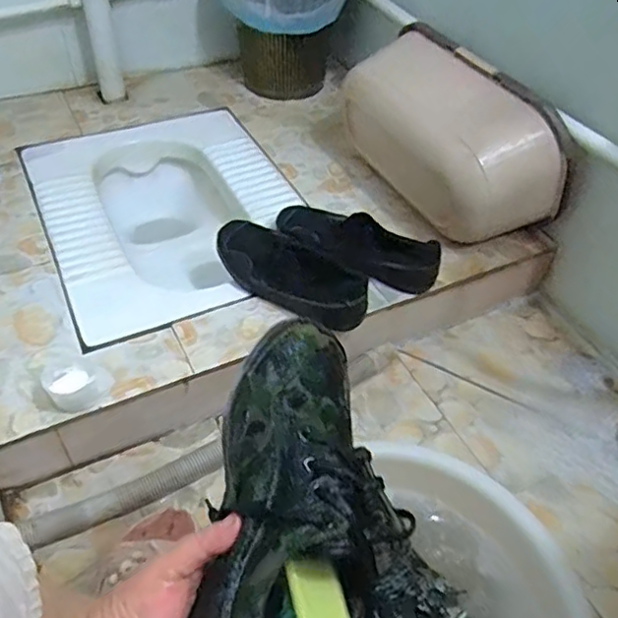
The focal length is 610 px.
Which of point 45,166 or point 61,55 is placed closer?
point 45,166

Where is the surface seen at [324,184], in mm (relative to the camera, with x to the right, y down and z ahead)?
(27, -217, 1062)

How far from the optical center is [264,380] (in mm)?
397

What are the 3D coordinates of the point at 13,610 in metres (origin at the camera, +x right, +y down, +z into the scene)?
(-0.198, 0.202, 0.408)

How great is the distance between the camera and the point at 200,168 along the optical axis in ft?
3.848

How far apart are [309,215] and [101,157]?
0.455 m

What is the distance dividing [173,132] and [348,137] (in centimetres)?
35.0

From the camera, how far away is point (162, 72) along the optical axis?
50.14 inches

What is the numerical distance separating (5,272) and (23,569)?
1.841 feet

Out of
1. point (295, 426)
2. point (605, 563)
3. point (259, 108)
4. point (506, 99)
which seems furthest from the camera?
point (259, 108)

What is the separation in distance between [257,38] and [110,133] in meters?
0.355

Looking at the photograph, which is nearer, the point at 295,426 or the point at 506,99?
the point at 295,426

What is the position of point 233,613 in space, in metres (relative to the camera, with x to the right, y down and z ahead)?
(-0.040, 0.162, 0.324)

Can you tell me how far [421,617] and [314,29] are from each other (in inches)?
41.04

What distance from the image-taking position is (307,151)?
3.699 feet

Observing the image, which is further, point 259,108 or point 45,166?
point 259,108

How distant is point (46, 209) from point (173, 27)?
499 millimetres

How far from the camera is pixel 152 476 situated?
0.758m

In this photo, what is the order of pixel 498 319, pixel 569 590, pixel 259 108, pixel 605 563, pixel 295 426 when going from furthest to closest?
pixel 259 108, pixel 498 319, pixel 605 563, pixel 569 590, pixel 295 426

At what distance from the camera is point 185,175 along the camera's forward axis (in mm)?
1182

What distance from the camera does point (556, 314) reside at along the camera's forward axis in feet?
3.262

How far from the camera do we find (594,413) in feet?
2.887

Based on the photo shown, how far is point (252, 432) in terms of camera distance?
0.374 meters
